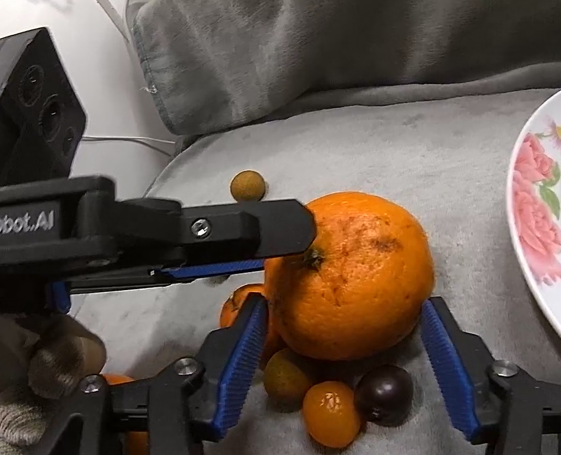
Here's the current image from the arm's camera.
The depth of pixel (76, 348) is 9.7 cm.
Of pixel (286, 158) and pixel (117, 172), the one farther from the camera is pixel (117, 172).
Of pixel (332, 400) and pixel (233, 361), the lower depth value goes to pixel (233, 361).
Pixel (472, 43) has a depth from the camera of 18.1 cm.
